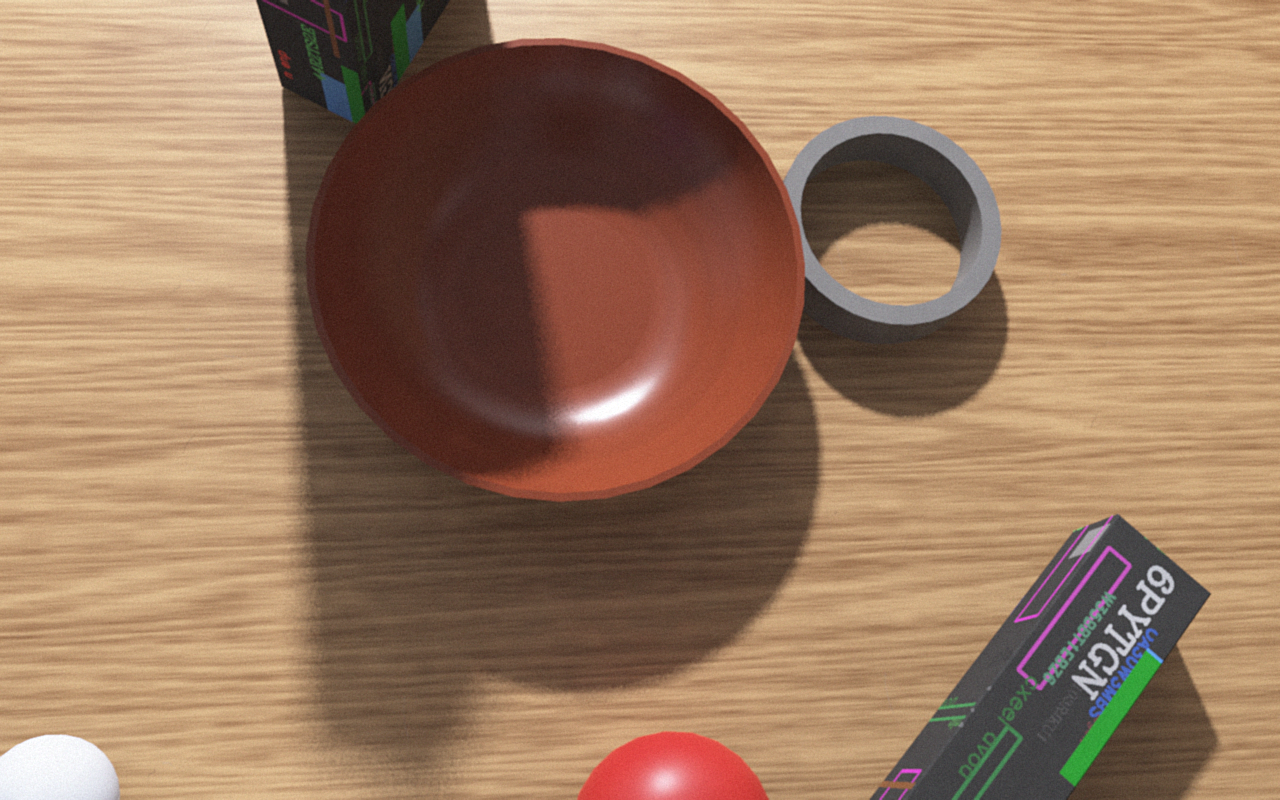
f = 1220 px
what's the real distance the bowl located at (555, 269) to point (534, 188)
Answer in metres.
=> about 0.036 m
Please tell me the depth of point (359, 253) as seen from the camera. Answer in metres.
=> about 0.460 m
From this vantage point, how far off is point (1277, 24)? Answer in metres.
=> about 0.574 m
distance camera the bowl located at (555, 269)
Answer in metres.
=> about 0.489 m
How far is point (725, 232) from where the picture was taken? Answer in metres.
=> about 0.486 m
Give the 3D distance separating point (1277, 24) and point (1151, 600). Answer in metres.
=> about 0.303 m
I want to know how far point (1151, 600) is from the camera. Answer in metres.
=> about 0.446 m
